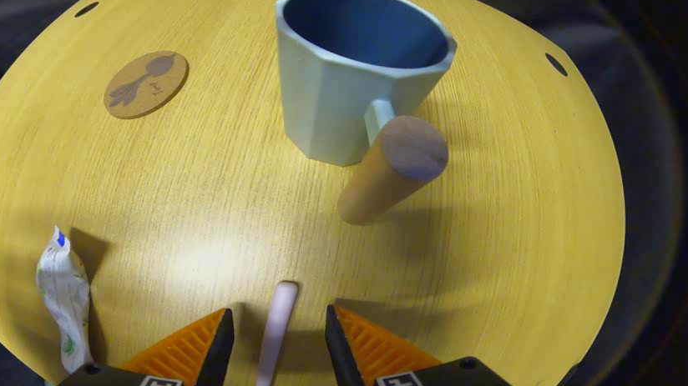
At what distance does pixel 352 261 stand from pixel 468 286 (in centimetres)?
8.8

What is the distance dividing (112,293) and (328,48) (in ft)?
0.771

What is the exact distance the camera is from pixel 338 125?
11.9 centimetres

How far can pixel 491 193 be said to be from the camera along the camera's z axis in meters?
0.184

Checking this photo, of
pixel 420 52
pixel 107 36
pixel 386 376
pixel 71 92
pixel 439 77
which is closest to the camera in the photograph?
pixel 386 376

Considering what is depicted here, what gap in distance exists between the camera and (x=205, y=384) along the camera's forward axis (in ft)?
0.205

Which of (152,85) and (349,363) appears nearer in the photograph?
(349,363)

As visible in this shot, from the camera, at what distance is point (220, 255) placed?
0.145m

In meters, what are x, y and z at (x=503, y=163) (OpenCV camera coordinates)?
(0.134, -0.027, 0.193)

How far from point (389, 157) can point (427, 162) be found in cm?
1.1

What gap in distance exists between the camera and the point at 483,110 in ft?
0.677

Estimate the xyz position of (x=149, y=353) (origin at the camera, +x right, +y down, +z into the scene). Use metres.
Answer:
(-0.074, 0.077, 0.070)

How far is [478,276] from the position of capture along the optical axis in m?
0.165

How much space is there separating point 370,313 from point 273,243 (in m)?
0.078

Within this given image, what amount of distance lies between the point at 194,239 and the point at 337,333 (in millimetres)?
106

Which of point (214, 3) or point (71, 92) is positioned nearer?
point (71, 92)

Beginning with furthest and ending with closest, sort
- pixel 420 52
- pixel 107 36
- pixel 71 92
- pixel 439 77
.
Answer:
pixel 107 36 → pixel 71 92 → pixel 420 52 → pixel 439 77

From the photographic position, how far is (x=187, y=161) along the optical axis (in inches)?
6.16

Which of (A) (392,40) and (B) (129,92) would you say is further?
(B) (129,92)

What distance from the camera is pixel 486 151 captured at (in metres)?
0.194

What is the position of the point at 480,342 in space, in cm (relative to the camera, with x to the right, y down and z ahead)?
(11.2, 12.1, 15.3)

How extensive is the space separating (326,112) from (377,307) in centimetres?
12.7

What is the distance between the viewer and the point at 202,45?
0.186 m
